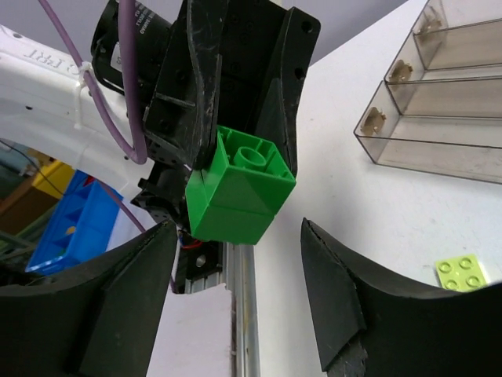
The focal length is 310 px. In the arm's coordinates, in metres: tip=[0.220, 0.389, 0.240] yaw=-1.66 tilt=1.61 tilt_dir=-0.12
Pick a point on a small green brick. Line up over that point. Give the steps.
Small green brick: at (459, 274)
Where the gripper would land: (238, 227)
Error right in the image ≈ 0.081 m
Error up in the image ≈ 0.034 m (measured in the arm's xy plane; from this camera angle, the point appears below the landing spot)
Image right, in the arm's axes = (cos(yaw), sin(yaw)) = (cos(-1.66), sin(-1.66)) = (-0.089, -0.996)
Image up, in the arm's axes = (-sin(yaw), cos(yaw)) = (0.996, -0.089)
Move = error right × image right + error up × image up = 0.081 × (-0.089, -0.996) + 0.034 × (0.996, -0.089) = (0.027, -0.084) m
Target = tip + move = (0.220, 0.389) + (0.027, -0.084) = (0.247, 0.305) m
Length of the move = √(0.027² + (-0.084)²) = 0.088 m
Lined up before moving (within 0.02 m)? 0.088 ≥ 0.02, so no
